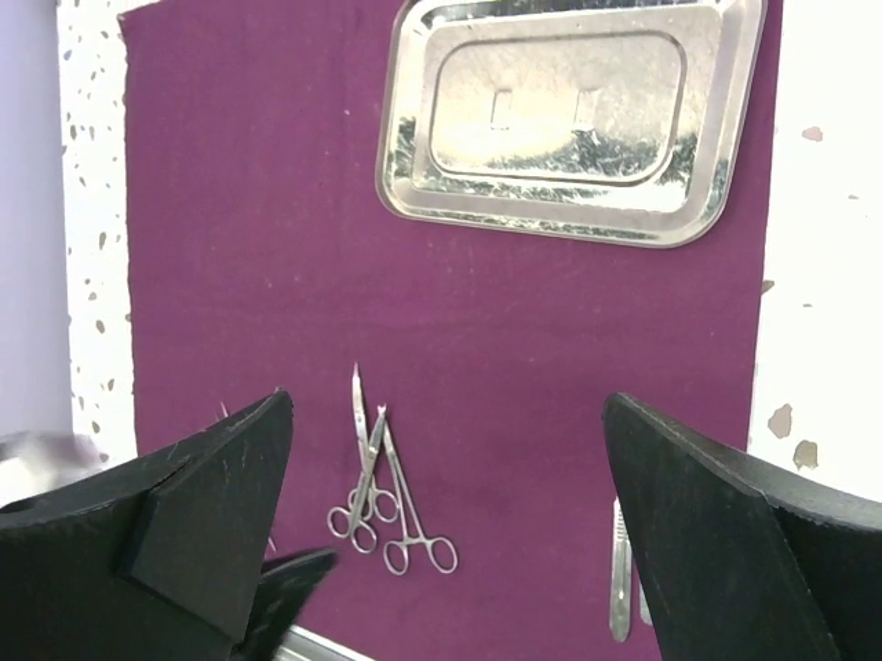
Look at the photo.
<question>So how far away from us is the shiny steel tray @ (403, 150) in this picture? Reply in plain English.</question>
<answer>Close to 41.3 centimeters.</answer>
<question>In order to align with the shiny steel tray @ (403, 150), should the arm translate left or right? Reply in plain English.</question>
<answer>Left for the shiny steel tray @ (403, 150).</answer>
